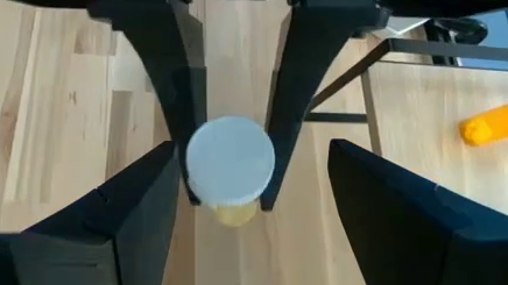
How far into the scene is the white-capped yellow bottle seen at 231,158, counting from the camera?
around 11.0cm
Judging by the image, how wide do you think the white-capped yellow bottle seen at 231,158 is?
around 2.5cm
